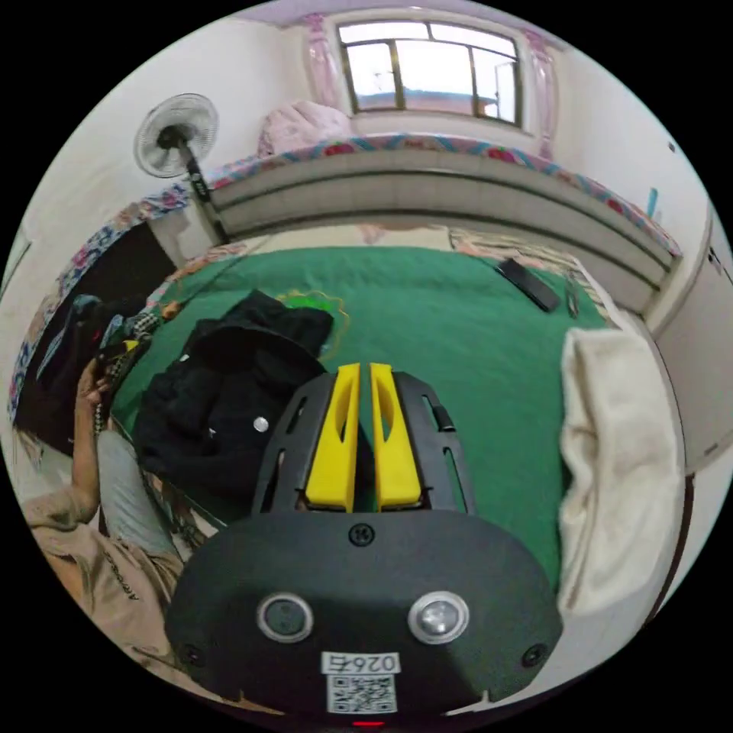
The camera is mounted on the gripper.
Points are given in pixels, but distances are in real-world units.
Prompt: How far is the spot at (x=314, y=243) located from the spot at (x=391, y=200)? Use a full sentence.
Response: distance from the spot at (x=314, y=243) to the spot at (x=391, y=200) is roughly 65 cm

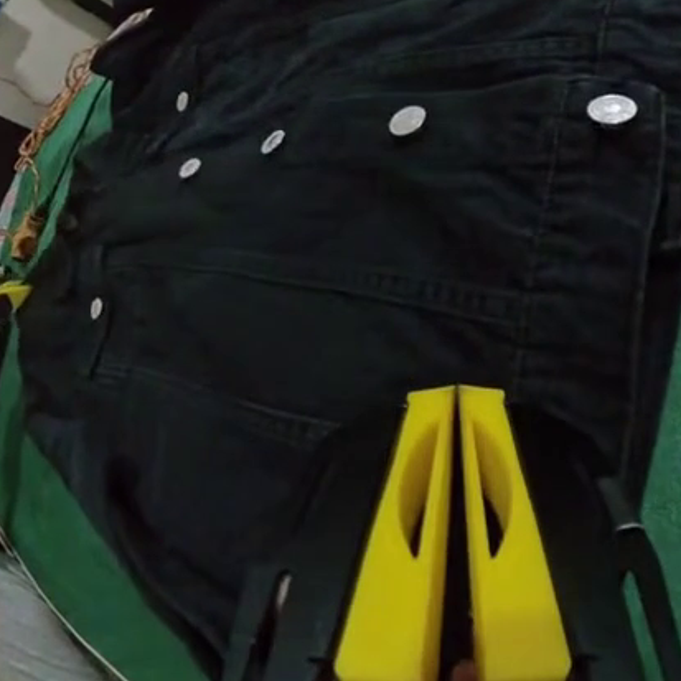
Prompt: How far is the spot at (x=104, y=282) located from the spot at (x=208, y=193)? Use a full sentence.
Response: distance from the spot at (x=104, y=282) to the spot at (x=208, y=193) is roughly 16 cm

